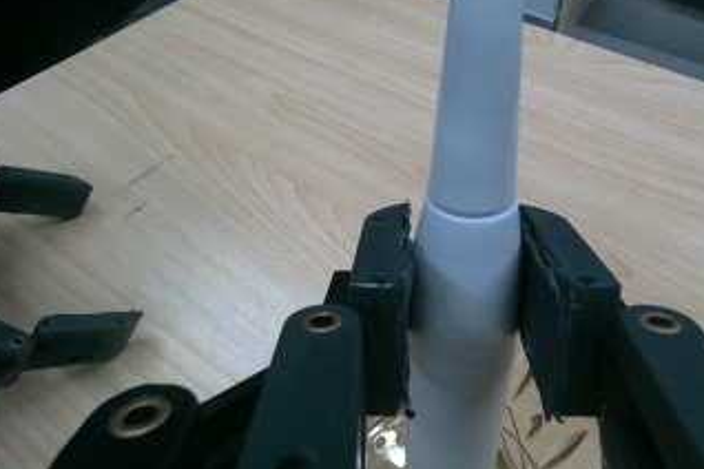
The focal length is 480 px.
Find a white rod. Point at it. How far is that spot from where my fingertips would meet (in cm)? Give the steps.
Where the fingertips would meet: at (457, 242), depth ≈ 11.2 cm
White rod: at (472, 138), depth ≈ 8.2 cm
Ahead = object depth − fingertip depth = 8.2 − 11.2 = -3.0 cm
Right of the fingertips ≈ 0.0 cm
Down from the fingertips ≈ -1.9 cm
Total distance = √(ahead² + right² + down²) = √((-3.0)² + 0.0² + (-1.9)²) = 3.6 cm
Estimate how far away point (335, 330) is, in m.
0.07
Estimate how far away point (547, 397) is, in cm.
8.0
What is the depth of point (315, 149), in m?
0.30
